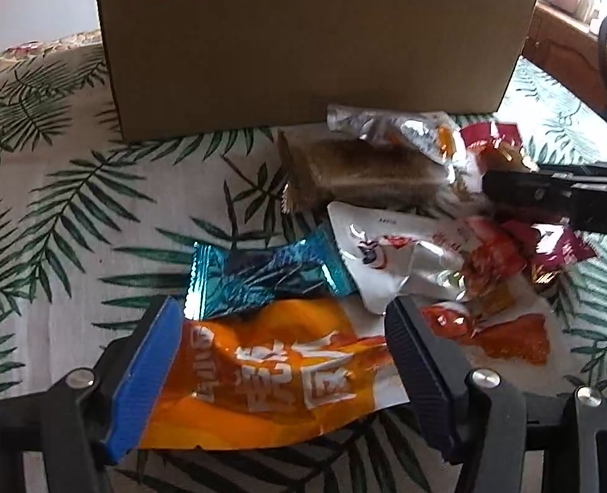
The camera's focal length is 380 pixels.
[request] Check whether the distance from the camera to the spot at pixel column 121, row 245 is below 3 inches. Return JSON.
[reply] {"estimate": false}
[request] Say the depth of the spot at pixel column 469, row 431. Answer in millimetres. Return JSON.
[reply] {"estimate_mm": 66}
